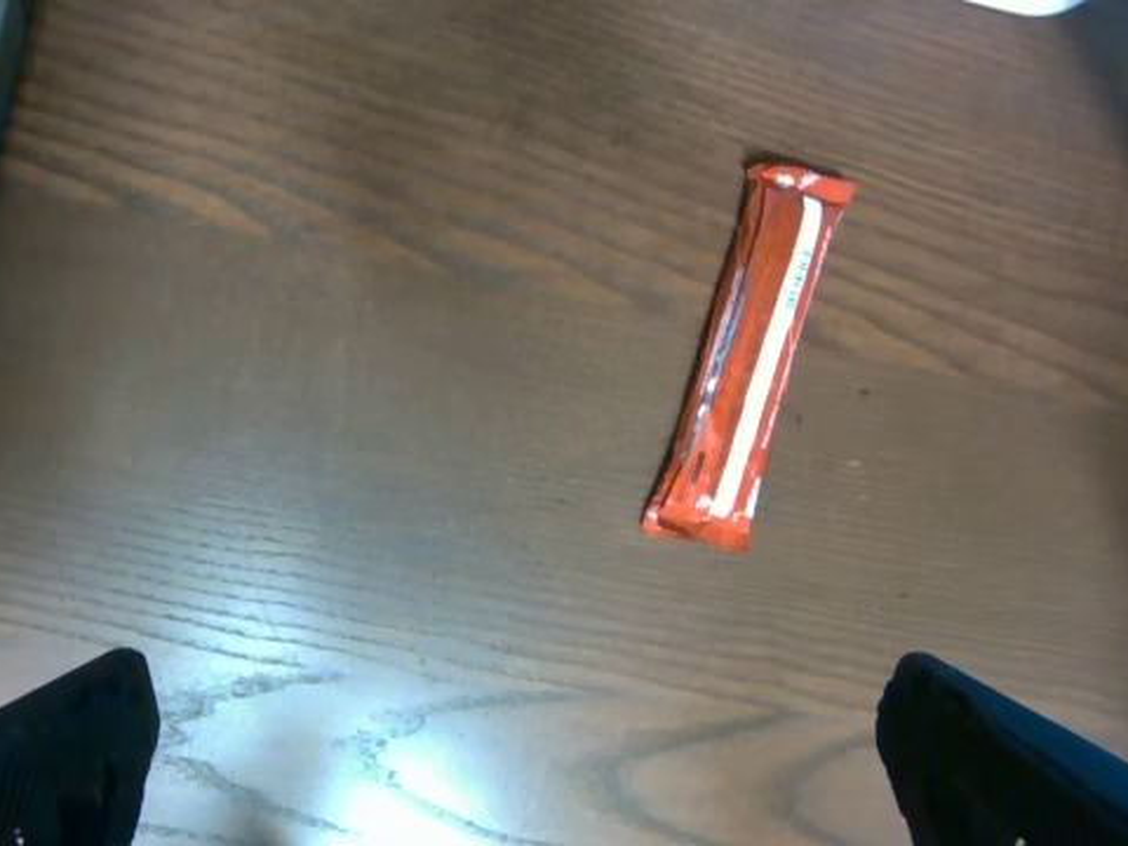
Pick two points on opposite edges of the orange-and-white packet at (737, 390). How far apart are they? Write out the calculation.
Physical size ≈ 17.8 cm
Opposite edges: (694, 536), (805, 167)
Size in pixels = √((805 - 694)² + (536 - 167)²) = 385 px
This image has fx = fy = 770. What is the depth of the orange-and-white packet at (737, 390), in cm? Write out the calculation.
Depth = focal length · physical size / size in pixels = 770 · 17.8 / 385 = 35.6 cm
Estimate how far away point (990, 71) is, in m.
0.385
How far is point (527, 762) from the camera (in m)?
0.356
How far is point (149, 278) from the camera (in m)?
0.312
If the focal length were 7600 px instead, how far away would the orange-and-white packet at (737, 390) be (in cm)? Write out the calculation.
Depth = focal length · physical size / size in pixels = 7600 · 17.8 / 385 = 351.4 cm
